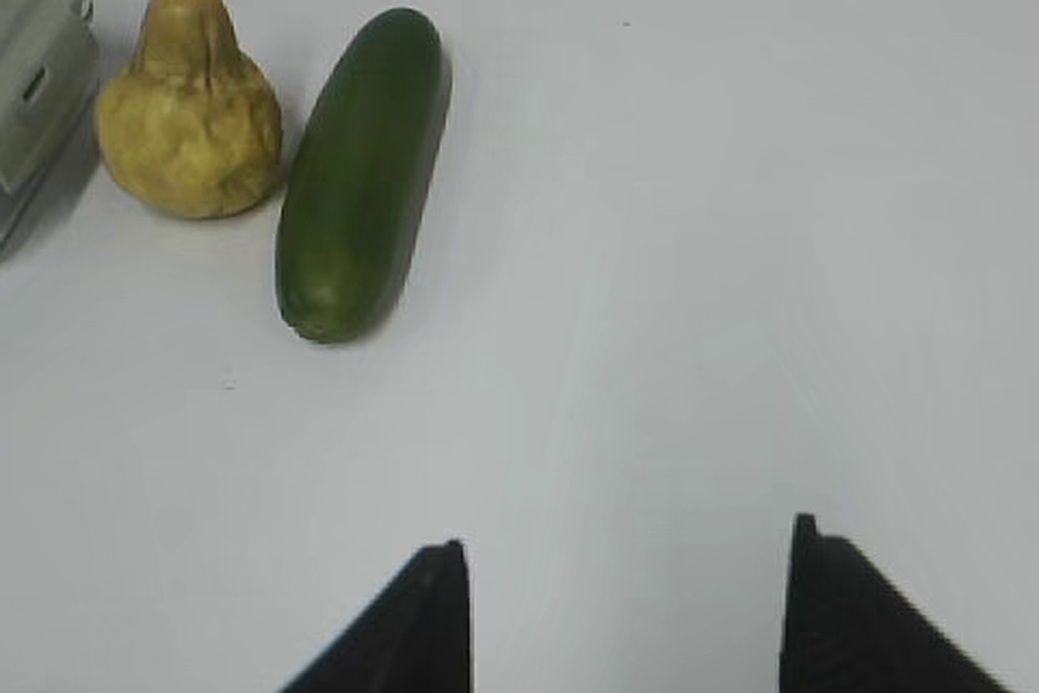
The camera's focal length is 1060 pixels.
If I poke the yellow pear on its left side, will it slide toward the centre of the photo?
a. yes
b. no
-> a. yes
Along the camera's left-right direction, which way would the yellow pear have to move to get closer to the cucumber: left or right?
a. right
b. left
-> a. right
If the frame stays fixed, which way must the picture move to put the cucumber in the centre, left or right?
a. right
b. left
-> a. right
